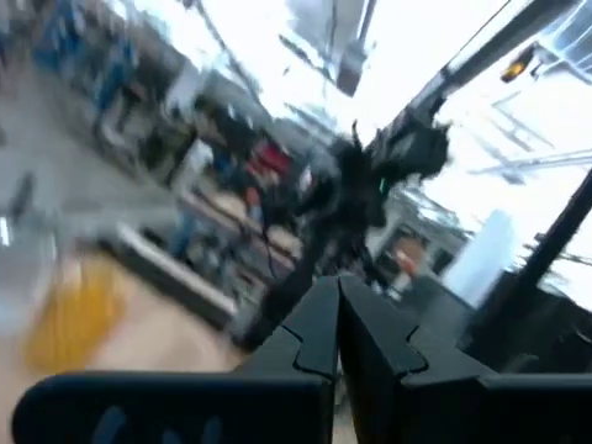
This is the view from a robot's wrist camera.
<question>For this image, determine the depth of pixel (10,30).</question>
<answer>3911 mm.</answer>
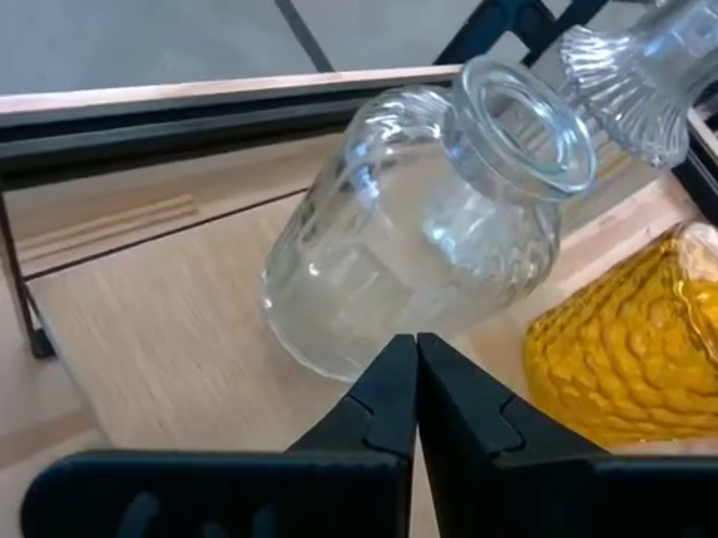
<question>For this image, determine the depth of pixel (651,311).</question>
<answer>151 mm.</answer>
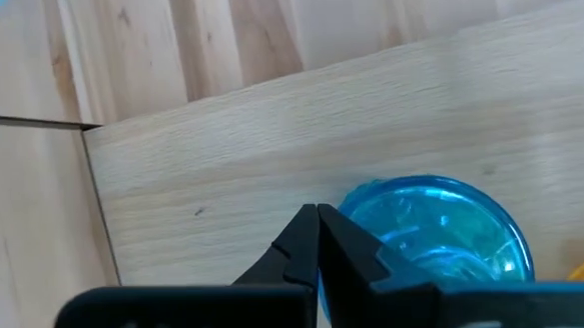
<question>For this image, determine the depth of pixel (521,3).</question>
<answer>213 mm.</answer>
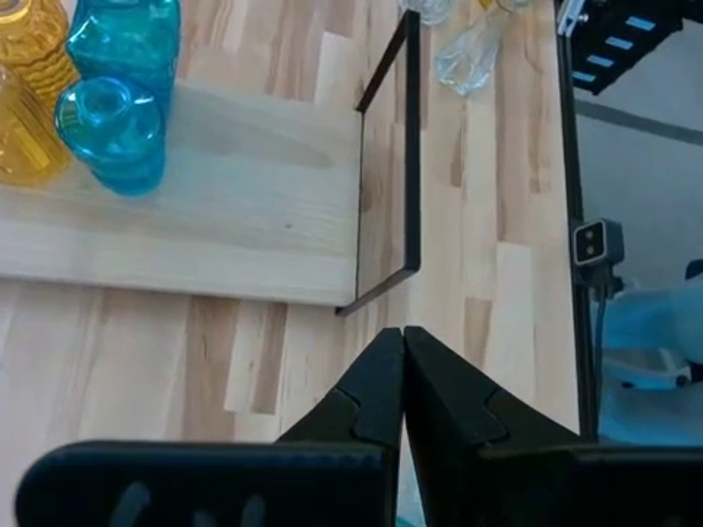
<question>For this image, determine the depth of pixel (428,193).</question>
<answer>523 mm.</answer>
